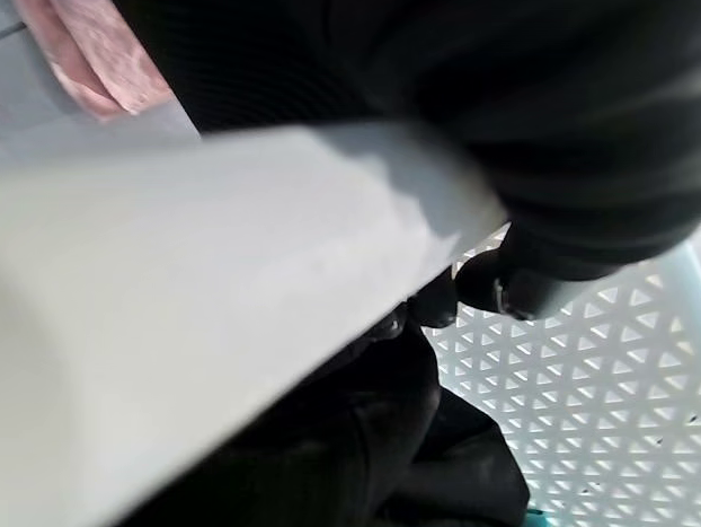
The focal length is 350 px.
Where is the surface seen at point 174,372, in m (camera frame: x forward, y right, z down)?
(0.062, -0.031, 0.019)

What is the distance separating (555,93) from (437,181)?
0.032 m

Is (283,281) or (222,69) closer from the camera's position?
(283,281)

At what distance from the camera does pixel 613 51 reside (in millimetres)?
42

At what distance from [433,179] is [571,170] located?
0.084ft

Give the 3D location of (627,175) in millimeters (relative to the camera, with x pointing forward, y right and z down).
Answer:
(57, 44, -14)

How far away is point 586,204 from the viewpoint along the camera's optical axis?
0.231 ft

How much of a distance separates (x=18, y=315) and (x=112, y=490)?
0.125 feet

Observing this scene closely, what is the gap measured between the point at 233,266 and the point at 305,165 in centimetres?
2.1

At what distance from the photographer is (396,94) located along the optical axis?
0.064 meters

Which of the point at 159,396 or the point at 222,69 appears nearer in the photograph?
the point at 159,396

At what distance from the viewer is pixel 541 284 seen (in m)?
0.124

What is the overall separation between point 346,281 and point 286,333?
1.7 cm

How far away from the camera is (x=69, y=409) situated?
57 mm

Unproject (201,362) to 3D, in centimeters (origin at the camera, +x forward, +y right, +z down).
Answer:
(6.3, -2.7, 1.8)

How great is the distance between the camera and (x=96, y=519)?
66 mm

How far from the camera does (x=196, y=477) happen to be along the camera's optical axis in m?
0.094

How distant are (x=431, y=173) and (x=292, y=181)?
3.2 centimetres

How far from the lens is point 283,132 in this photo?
63mm

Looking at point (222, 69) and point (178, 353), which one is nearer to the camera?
point (178, 353)

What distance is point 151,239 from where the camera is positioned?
0.190ft
